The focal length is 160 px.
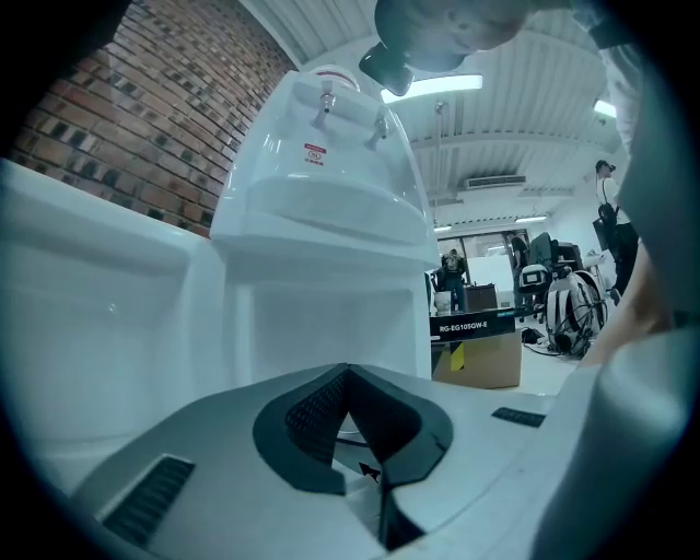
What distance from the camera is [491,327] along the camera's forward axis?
0.401m

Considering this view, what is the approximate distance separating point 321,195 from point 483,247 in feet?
19.540

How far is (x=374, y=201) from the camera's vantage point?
6.13 inches

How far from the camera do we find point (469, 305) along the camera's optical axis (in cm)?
335.6

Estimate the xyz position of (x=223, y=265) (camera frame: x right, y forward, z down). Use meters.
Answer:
(-0.110, 0.123, -0.010)

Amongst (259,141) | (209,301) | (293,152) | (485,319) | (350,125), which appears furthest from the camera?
(485,319)

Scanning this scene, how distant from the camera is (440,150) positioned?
201.9 cm

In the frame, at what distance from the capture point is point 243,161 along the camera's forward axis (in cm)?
12.9

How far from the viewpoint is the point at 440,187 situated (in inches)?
120.98

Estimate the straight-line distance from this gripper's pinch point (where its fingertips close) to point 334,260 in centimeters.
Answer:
10.5

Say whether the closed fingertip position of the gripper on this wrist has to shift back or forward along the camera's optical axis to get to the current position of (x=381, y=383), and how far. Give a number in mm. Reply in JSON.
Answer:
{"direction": "back", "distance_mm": 38}

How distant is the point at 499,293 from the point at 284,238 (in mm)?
5428

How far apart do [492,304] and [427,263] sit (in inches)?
172.62

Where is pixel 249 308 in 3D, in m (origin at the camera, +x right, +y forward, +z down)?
(-0.096, 0.143, 0.031)

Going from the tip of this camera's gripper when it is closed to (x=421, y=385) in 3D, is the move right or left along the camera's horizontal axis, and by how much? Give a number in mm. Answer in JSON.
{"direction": "right", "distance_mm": 25}

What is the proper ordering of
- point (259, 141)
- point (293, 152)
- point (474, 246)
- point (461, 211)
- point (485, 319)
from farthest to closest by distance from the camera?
point (474, 246), point (461, 211), point (485, 319), point (293, 152), point (259, 141)

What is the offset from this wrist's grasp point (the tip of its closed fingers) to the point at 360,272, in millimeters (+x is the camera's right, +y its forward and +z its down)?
(5, 101, -58)

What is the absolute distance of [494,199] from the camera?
2789 millimetres

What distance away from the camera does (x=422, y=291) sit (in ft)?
0.863

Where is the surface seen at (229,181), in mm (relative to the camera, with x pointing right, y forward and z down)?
(-111, 119, -88)

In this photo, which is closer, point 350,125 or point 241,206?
point 241,206

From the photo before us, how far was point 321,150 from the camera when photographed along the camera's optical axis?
0.214 m

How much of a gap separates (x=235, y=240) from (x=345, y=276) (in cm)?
12.4

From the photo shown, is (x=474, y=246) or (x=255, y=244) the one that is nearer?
(x=255, y=244)

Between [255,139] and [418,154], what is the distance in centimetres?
305.4

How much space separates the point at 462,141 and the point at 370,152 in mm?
2930

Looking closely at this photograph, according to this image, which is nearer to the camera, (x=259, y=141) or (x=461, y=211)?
(x=259, y=141)
